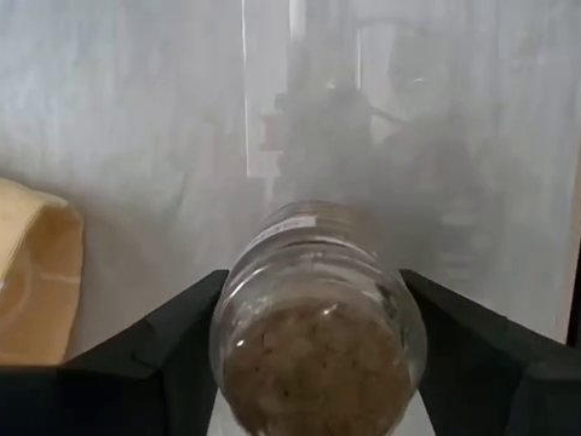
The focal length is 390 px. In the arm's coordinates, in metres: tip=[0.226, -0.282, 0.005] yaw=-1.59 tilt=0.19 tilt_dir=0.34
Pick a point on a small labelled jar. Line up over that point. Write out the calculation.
Small labelled jar: pixel (317, 351)
Going straight down, the gripper lands at: (317, 290)
Error right in the image ≈ -0.001 m
Error up in the image ≈ 0.005 m (measured parallel to the ground, though from here the point appears below the landing spot)
Image right, in the arm's axes = (cos(yaw), sin(yaw)) = (cos(-1.59), sin(-1.59)) = (-0.019, -1.000)
Image up, in the arm's axes = (-sin(yaw), cos(yaw)) = (1.000, -0.019)
Move = error right · image right + error up · image up = -0.001 · (-0.019, -1.000) + 0.005 · (1.000, -0.019) = (0.005, 0.001) m
Goal = tip + move = (0.226, -0.282) + (0.005, 0.001) = (0.231, -0.281) m
Length of the move = √(0.005² + 0.001²) = 0.005 m
Lined up already (within 0.02 m)? 0.005 < 0.02, so yes
